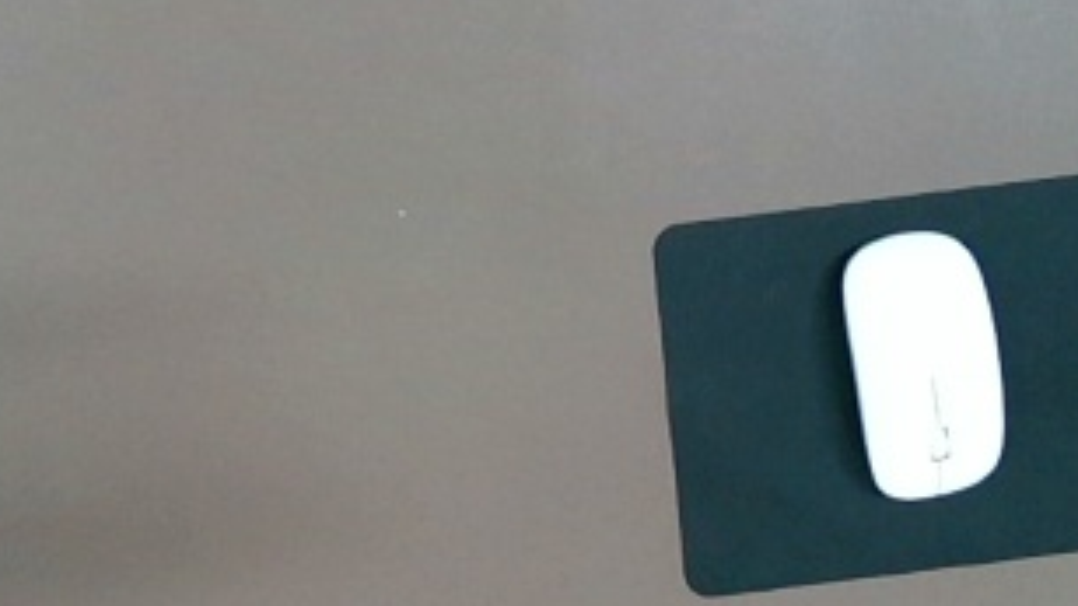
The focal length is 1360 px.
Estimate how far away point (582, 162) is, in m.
0.554
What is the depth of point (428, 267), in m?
0.560
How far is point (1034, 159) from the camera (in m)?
0.554
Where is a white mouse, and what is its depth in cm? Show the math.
Position in the image: (922, 317)
Endpoints: (906, 232), (946, 492)
Size in the image = sqrt((946 - 906)^2 + (492 - 232)^2) = 263 px
Actual size ≈ 10.9 cm
Distance = focal length * actual size / size in the image = 1360 * 10.9 / 263 = 56.4 cm
